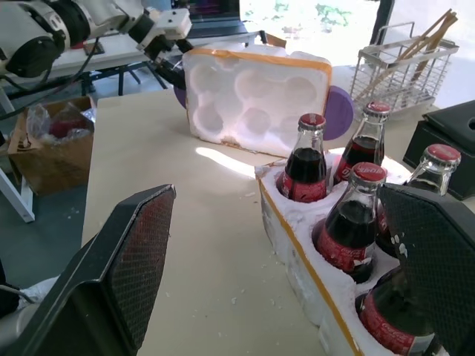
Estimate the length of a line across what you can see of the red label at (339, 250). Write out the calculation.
Actual size ≈ 4.4 cm
Edges: (317, 243), (364, 259)
Size in pixels = √((364 - 317)² + (259 - 243)²) = 50 px
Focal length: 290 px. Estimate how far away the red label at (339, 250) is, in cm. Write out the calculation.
Distance = focal length × actual size / size in pixels = 290 × 4.4 / 50 = 25.5 cm
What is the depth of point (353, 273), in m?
0.272
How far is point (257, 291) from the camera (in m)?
0.356
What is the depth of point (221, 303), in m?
0.345
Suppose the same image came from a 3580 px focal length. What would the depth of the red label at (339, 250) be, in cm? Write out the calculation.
Distance = focal length × actual size / size in pixels = 3580 × 4.4 / 50 = 315.0 cm
